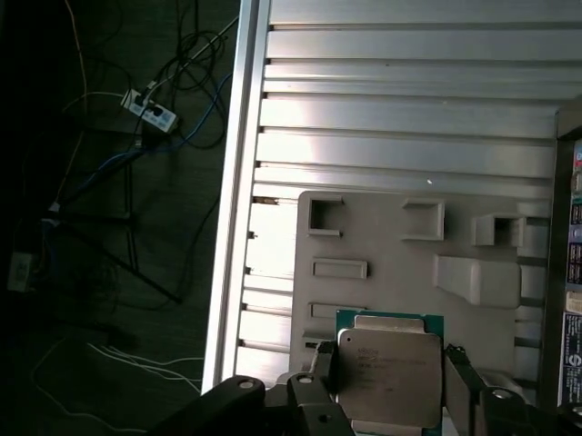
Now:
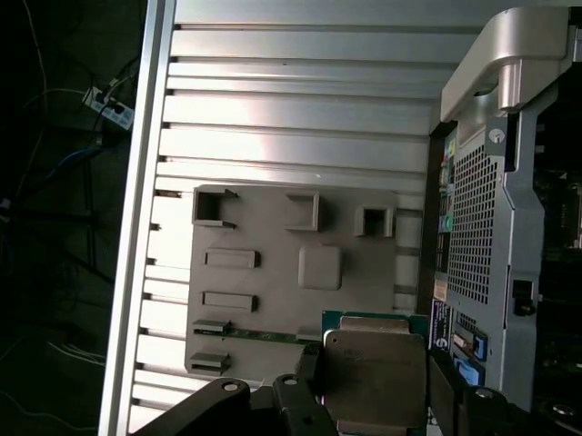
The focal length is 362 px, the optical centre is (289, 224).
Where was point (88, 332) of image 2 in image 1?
[129, 335]
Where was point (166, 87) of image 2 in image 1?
[262, 90]
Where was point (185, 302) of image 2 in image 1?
[286, 314]
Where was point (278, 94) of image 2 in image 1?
[382, 97]
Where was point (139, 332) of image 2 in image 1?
[238, 344]
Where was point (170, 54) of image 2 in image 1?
[265, 57]
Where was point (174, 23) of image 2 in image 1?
[268, 24]
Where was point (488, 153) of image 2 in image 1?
out of view
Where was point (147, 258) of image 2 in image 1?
[245, 267]
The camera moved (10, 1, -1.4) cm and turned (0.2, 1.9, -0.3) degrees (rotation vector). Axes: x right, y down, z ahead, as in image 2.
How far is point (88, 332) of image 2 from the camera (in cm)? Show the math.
In image 1: (129, 335)
Lens distortion: small
With the camera's turn undone = (129, 335) rotated by (-0.2, -1.9, 0.3) degrees = (114, 337)
Parallax in x = 114 - 88 = 26 px
Pixels from centre = 114 - 289 = -175 px
Depth = (focal length * move right - pixels from centre * move ahead) / parallax = (362 * 10 - (-175) * (-1.4)) / 26 = (3620 - 245) / 26 = 3375 / 26 = 129.8 cm
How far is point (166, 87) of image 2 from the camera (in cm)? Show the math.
In image 1: (262, 90)
Lens distortion: small
With the camera's turn undone = (262, 90) rotated by (-0.2, -1.9, 0.3) degrees = (251, 91)
Parallax in x = 251 - 166 = 85 px
Pixels from centre = 251 - 289 = -38 px
Depth = (focal length * move right - pixels from centre * move ahead) / parallax = (362 * 10 - (-38) * (-1.4)) / 85 = (3620 - 53.2) / 85 = 3566.8 / 85 = 42.0 cm
